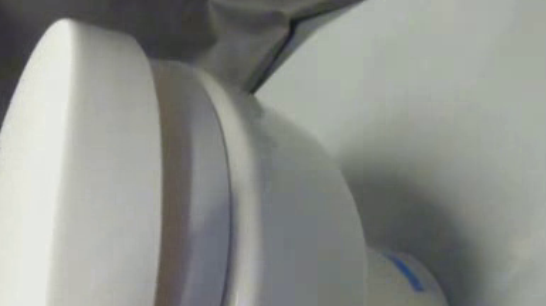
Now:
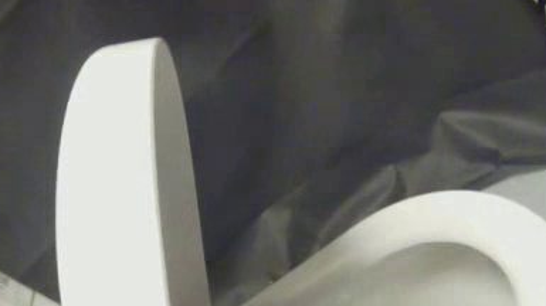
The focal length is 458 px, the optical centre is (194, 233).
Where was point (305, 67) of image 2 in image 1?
[32, 14]
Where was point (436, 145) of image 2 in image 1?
[219, 31]
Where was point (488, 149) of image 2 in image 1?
[270, 13]
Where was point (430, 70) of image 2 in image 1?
out of view
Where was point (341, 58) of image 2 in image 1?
out of view
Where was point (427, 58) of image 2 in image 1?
out of view
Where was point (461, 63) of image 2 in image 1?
out of view
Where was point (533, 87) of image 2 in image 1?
out of view
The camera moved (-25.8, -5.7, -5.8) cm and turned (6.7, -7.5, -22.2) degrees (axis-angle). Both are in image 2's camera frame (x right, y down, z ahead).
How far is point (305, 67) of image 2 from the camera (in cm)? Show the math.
In image 1: (32, 14)
Lens distortion: too large to triangulate
Estimated depth ≈ 89.1 cm
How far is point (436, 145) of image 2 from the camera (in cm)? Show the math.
In image 1: (219, 31)
Lens distortion: too large to triangulate
Estimated depth ≈ 95.4 cm
